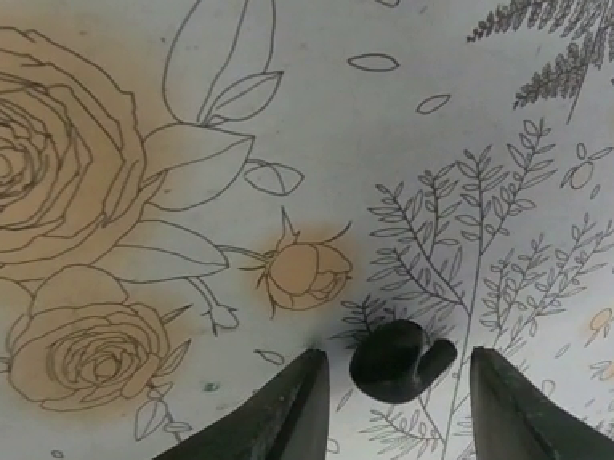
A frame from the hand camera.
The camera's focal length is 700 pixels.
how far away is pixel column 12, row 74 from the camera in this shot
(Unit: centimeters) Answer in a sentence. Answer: Seen from the camera, pixel column 12, row 74 lies at a depth of 9.0 cm.
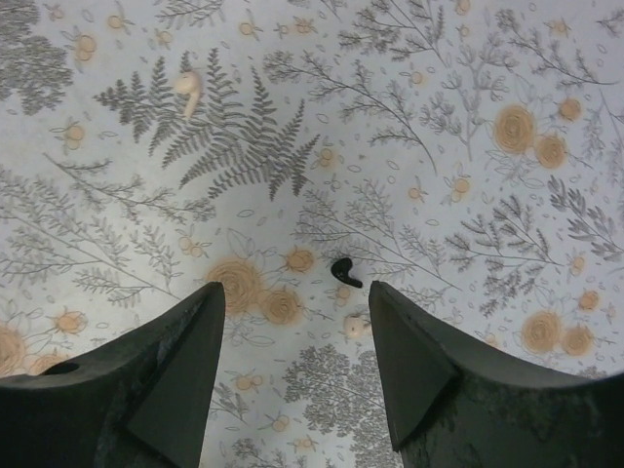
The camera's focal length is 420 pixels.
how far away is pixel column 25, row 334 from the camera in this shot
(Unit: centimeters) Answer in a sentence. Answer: Seen from the camera, pixel column 25, row 334 lies at a depth of 29.0 cm.
